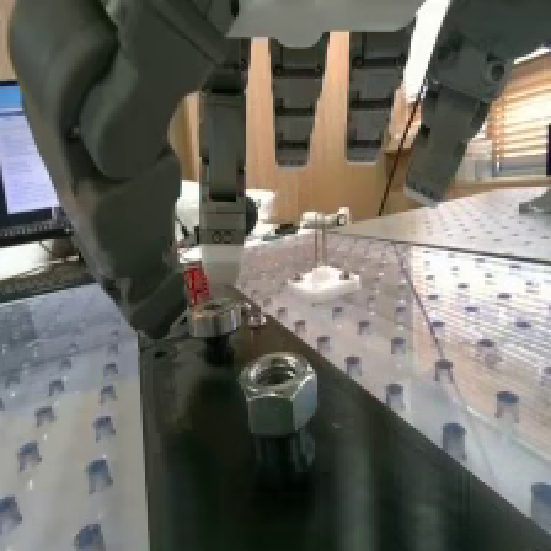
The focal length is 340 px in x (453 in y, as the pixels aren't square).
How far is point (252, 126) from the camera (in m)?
2.615
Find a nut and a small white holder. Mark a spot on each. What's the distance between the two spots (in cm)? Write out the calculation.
Nut: pixel (279, 392), depth ≈ 8.0 cm
Small white holder: pixel (323, 284), depth ≈ 22.2 cm
Offset across the image ≈ 3.3 cm
Depth offset = 22.2 − 8.0 = 14.2 cm
Straight-line distance = √(offset across the image² + depth offset²) = √(3.3² + 14.2²) = 14.6 cm
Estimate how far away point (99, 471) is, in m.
0.106
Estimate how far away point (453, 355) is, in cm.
13.6
